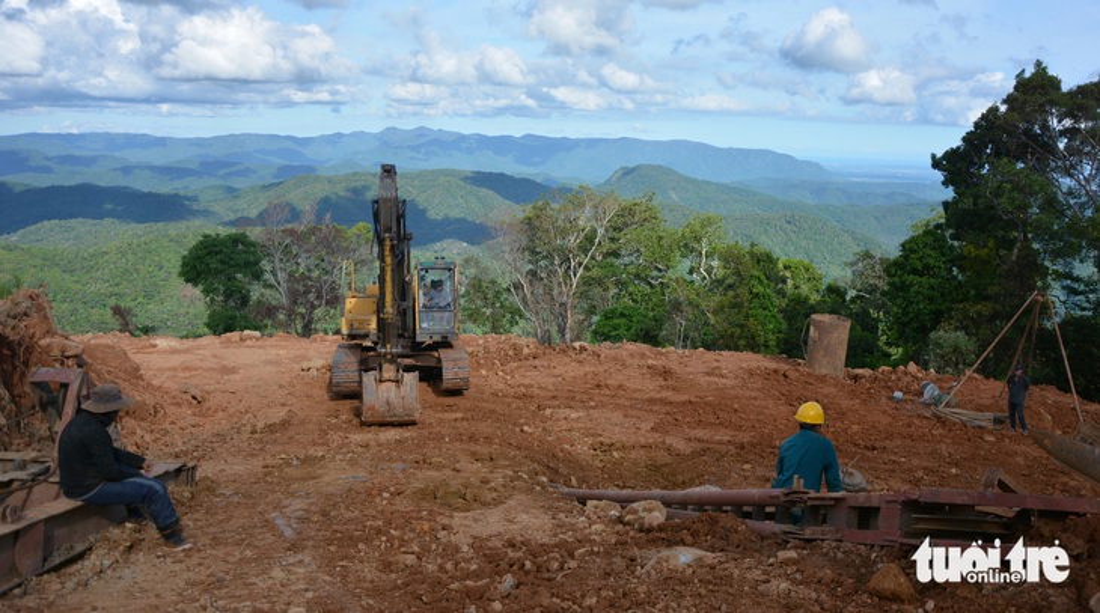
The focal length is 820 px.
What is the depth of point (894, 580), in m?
5.059
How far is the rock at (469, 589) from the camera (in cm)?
608.6
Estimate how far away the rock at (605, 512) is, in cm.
803.5
